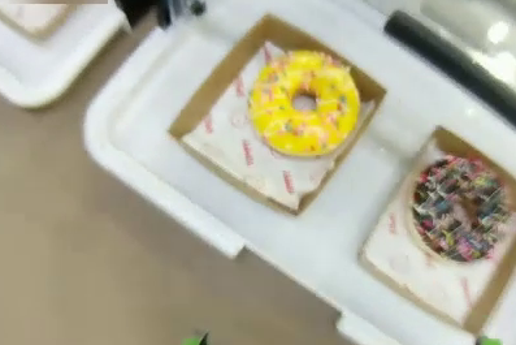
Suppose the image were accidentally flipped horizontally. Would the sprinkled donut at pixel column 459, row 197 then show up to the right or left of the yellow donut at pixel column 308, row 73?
Left.
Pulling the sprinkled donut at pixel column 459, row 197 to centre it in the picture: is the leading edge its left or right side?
Left.
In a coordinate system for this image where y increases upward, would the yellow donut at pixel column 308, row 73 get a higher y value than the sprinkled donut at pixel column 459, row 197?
Yes.
